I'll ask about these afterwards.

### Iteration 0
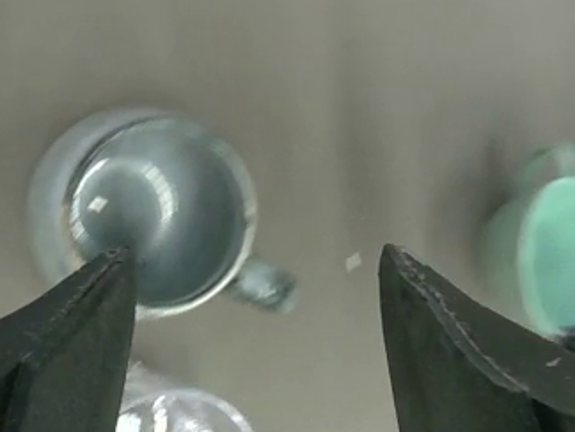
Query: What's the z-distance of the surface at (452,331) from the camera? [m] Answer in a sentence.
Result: Along the camera's viewing axis, the surface at (452,331) is 0.098 m out.

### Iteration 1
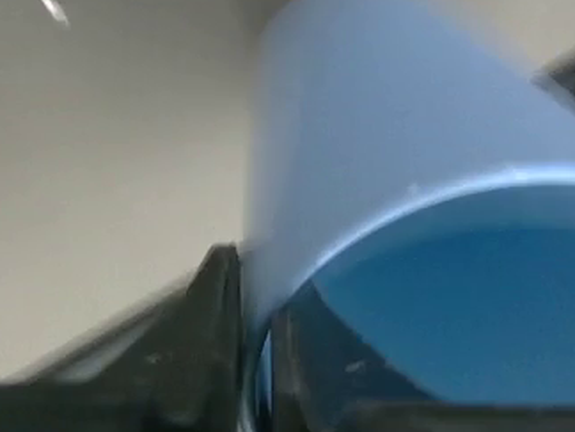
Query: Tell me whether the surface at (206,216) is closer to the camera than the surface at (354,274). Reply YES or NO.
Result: NO.
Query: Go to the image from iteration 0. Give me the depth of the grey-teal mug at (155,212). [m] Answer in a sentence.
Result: The photo places the grey-teal mug at (155,212) at a depth of 0.368 m.
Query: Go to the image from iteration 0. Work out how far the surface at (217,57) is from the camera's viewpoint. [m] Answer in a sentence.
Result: The camera's distance to the surface at (217,57) comes out to 0.379 m.
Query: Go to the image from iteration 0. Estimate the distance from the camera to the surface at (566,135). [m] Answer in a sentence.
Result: The surface at (566,135) lies at roughly 0.492 m from the camera.
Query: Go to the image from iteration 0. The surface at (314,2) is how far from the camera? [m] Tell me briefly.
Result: The depth at the surface at (314,2) is 0.404 m.
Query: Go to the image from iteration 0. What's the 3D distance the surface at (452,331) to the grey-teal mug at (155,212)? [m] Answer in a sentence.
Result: As the crow flies, the surface at (452,331) to the grey-teal mug at (155,212) is 0.286 m.
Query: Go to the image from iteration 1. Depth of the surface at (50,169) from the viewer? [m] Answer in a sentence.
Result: Looking through the camera, the surface at (50,169) is about 0.211 m away.
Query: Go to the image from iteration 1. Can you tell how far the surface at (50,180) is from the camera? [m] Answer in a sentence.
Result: Along the camera's viewing axis, the surface at (50,180) is 0.213 m out.
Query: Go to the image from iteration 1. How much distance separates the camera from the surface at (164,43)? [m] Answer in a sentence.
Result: The photo places the surface at (164,43) at a depth of 0.209 m.
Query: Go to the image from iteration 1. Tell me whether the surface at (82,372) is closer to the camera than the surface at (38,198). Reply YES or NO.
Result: NO.
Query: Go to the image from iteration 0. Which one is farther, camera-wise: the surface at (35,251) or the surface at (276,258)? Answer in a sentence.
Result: Of the surface at (35,251) and the surface at (276,258), the camera is farther from the surface at (276,258).
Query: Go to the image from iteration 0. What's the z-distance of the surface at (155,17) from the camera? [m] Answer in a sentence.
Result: Relative to the camera, the surface at (155,17) sits at a depth of 0.363 m.
